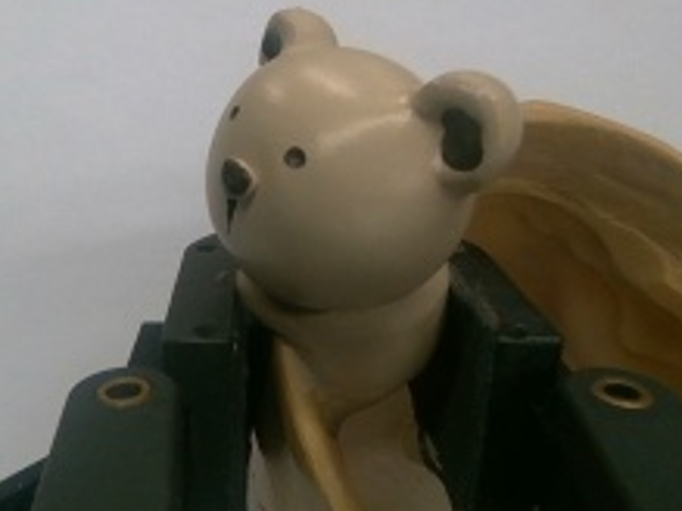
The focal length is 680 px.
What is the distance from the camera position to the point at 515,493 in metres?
0.08

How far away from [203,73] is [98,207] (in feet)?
0.22

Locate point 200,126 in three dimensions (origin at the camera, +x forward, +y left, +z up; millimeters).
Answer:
(210, 44, 41)

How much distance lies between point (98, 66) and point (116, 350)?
0.11 meters

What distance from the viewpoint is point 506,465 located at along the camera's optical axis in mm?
78

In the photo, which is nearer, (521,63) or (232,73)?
(232,73)

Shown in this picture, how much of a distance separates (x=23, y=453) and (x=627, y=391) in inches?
4.86

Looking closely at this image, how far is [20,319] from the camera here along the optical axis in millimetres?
160

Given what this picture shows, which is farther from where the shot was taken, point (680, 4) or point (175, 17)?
point (680, 4)

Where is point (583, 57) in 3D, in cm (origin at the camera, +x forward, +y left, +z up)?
(26.5, -8.9, 7.3)

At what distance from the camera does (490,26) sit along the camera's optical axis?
0.27 metres

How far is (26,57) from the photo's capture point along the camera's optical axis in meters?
0.22

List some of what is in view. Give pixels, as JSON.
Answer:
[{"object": "beige bear figurine", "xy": [347, 185]}]

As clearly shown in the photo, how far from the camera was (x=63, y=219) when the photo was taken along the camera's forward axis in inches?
7.08

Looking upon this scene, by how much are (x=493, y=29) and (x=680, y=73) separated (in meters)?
0.07

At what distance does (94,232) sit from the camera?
179mm

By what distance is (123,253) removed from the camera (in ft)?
0.58

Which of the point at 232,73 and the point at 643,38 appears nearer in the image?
the point at 232,73
